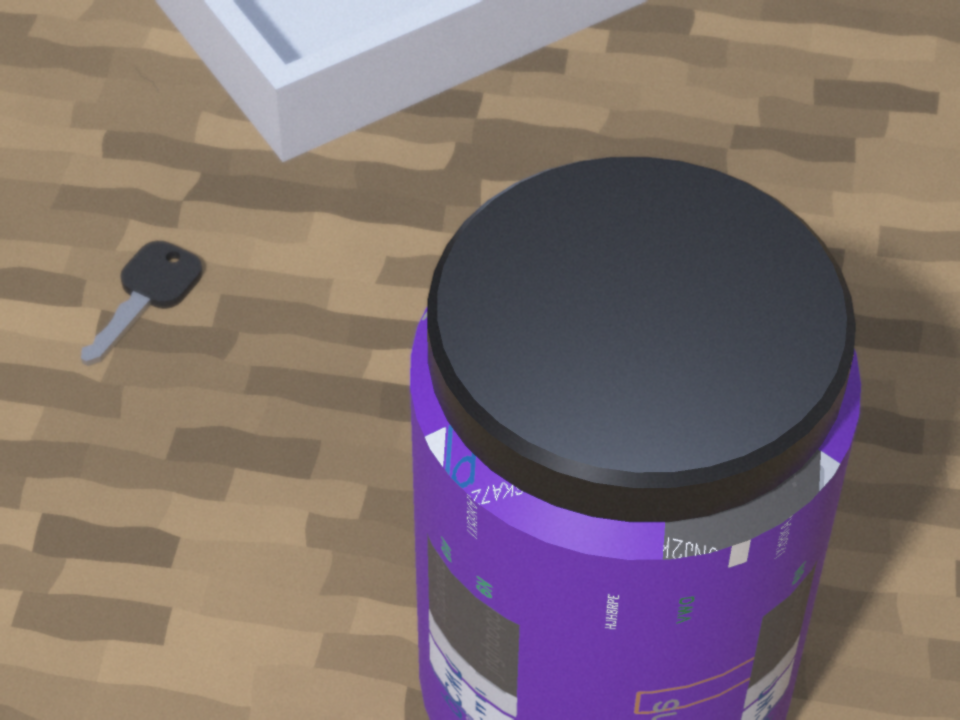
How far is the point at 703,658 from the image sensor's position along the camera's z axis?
1.418ft

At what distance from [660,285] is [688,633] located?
6.8 cm

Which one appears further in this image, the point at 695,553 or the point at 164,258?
the point at 164,258

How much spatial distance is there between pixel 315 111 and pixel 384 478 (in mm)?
120

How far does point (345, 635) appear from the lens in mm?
527

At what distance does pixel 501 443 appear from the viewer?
39.4cm

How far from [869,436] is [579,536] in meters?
0.185

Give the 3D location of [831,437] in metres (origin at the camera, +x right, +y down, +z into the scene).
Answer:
(0.067, 0.015, 0.413)

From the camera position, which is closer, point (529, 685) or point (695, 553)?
point (695, 553)

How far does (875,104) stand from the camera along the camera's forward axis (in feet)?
2.098

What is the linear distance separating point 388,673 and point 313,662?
0.018 metres

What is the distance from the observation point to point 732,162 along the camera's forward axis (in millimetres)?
625

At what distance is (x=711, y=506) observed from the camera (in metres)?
0.395

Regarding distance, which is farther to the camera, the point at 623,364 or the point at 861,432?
the point at 861,432

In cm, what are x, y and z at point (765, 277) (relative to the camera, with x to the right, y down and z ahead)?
(5.5, -1.6, 41.6)

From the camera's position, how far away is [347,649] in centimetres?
52.5

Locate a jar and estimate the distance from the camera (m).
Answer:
(626, 447), 0.391 m

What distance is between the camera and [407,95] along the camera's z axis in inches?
24.96
